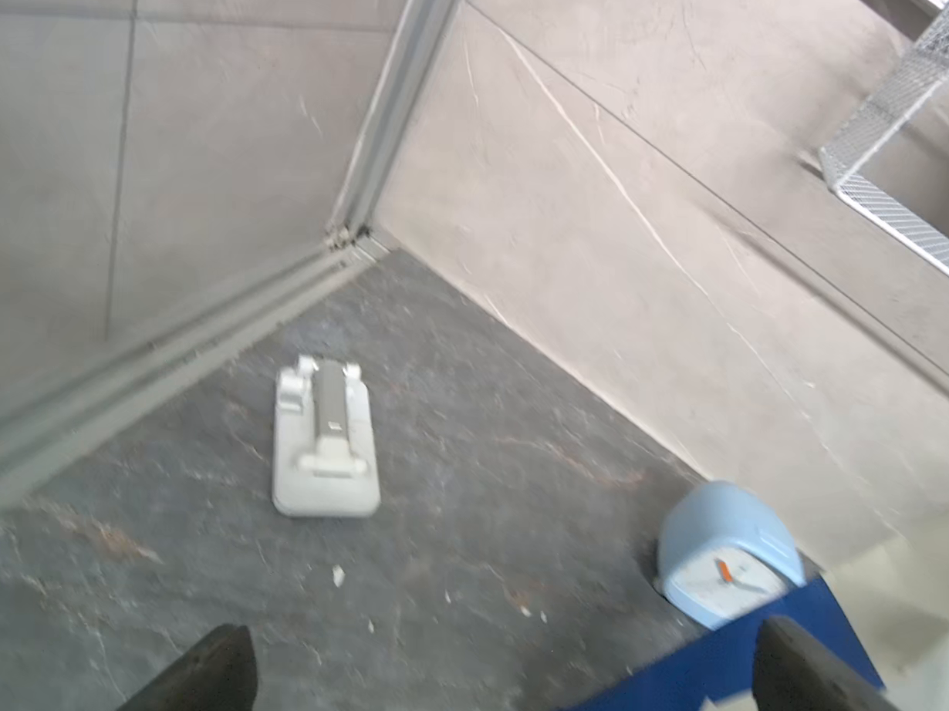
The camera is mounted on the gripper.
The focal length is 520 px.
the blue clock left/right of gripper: right
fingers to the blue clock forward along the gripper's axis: 22.9 centimetres
